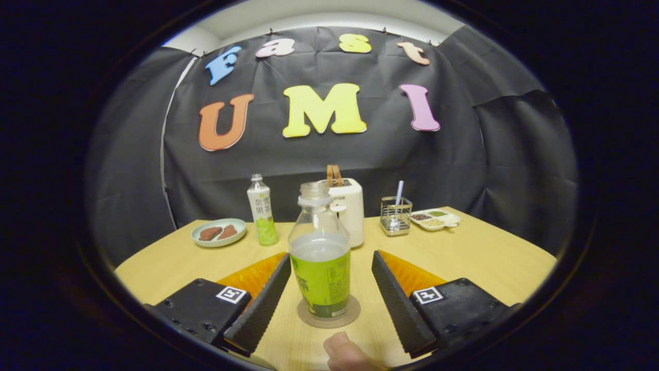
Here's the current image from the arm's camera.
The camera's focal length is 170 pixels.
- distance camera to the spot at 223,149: 0.60 meters
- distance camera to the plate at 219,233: 0.44 meters
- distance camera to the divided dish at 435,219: 0.47 meters
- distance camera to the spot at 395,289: 0.08 meters
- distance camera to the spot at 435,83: 0.59 meters
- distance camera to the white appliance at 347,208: 0.36 meters
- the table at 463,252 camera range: 0.27 meters
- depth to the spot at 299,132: 0.63 meters
